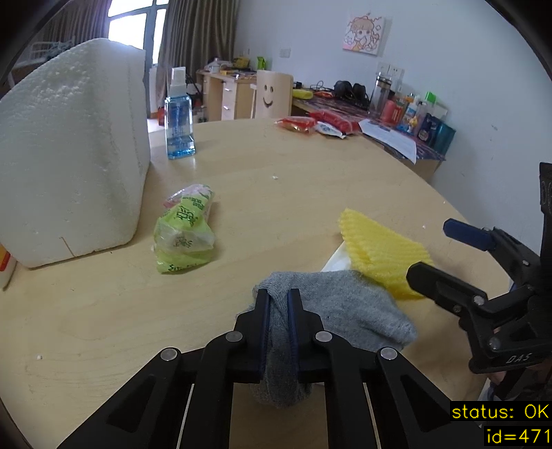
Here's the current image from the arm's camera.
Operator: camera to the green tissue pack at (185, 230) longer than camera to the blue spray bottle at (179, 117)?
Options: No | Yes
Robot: No
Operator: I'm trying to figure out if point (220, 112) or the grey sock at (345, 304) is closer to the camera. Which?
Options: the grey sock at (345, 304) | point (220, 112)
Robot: the grey sock at (345, 304)
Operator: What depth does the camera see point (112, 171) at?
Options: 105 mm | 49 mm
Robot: 105 mm
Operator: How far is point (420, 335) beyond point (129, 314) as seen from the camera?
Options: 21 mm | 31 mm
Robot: 21 mm
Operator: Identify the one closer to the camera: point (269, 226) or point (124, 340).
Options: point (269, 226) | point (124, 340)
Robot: point (124, 340)
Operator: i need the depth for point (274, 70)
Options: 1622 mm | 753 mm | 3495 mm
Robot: 1622 mm
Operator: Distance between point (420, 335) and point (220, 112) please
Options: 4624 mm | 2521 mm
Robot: 2521 mm
